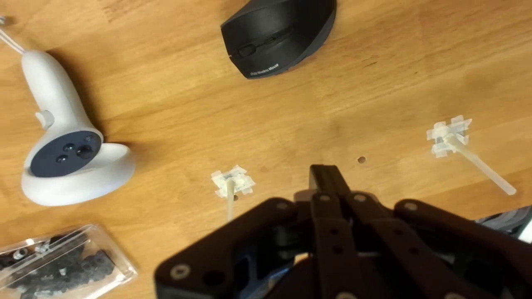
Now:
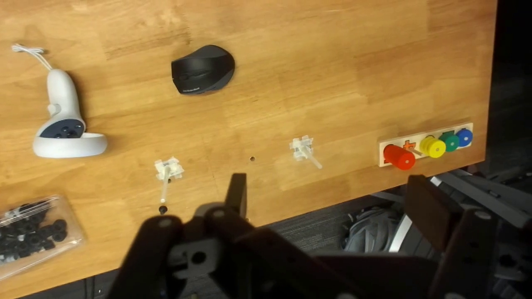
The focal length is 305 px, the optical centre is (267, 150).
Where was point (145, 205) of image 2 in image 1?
[206, 229]
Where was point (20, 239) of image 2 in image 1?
[62, 273]
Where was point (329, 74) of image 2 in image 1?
out of view
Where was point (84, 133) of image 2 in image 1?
[102, 146]
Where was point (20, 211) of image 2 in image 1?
[52, 245]
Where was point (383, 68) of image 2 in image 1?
out of view
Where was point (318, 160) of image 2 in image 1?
[475, 153]
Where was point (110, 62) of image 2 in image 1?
[115, 25]
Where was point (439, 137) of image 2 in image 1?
out of view
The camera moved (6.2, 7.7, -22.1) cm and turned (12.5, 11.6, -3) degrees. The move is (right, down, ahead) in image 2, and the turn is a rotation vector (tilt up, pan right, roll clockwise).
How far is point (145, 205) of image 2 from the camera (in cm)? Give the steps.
In image 1: (206, 229)
Lens distortion: small
Corrected for the turn = (206, 229) rotated by (-12.5, -11.6, 3) degrees = (122, 309)
Disparity in y = 309 - 205 = 104 px
Pixels from centre = 309 - 150 = 159 px
Depth = (focal length * move down - pixels from centre * move ahead) / disparity = (305 * 7.7 - 159 * (-22.1)) / 104 = (2348.5 - (-3513.9)) / 104 = 5862.4 / 104 = 56.4 cm
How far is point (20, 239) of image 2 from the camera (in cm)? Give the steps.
In image 1: (62, 273)
Lens distortion: small
Corrected for the turn = (62, 273) rotated by (-12.5, -11.6, 3) degrees = (-95, 379)
Disparity in y = 379 - 239 = 140 px
Pixels from centre = 379 - 150 = 229 px
Depth = (focal length * move down - pixels from centre * move ahead) / disparity = (305 * 7.7 - 229 * (-22.1)) / 140 = (2348.5 - (-5060.9)) / 140 = 7409.4 / 140 = 52.9 cm
